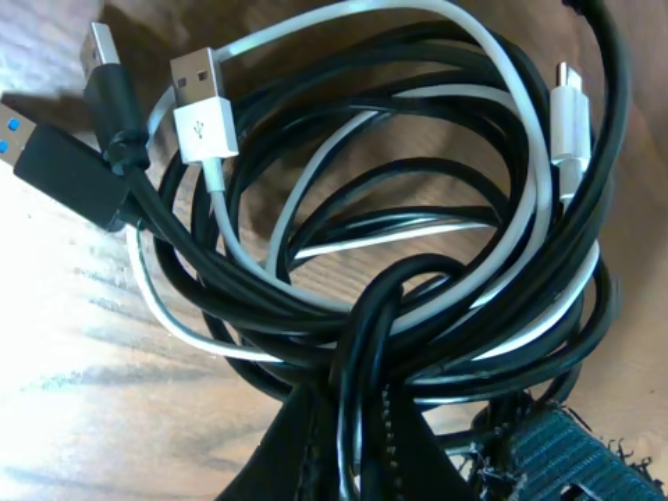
black USB plug pixel - (36,155)
viewer distance to the point at (171,354) - 17 cm.
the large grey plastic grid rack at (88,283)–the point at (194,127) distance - Not in view.
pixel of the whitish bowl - Not in this picture.
the point at (628,348) camera distance - 36 cm.
white USB plug position in the image - (203,117)
distance from camera to the small white plug at (571,117) - 10 cm.
